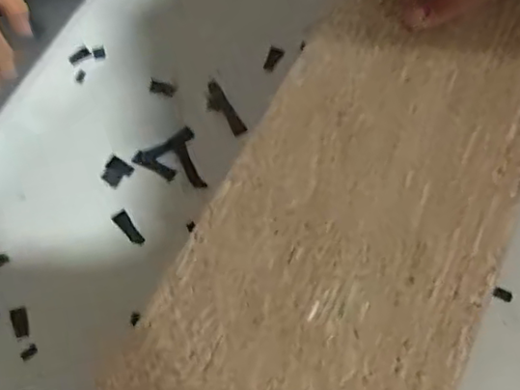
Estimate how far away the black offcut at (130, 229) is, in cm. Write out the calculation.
Edges: (117, 212), (139, 245)
True span ≈ 2.9 cm
Apparent span = √((139 - 117)² + (245 - 212)²) = 40 px
Focal length ≈ 630 px
Distance = focal length × true span / apparent span = 630 × 2.9 / 40 = 45.7 cm
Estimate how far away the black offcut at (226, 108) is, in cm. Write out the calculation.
Edges: (208, 82), (242, 135)
True span ≈ 5.1 cm
Apparent span = √((242 - 208)² + (135 - 82)²) = 63 px
Distance = focal length × true span / apparent span = 630 × 5.1 / 63 = 51.0 cm
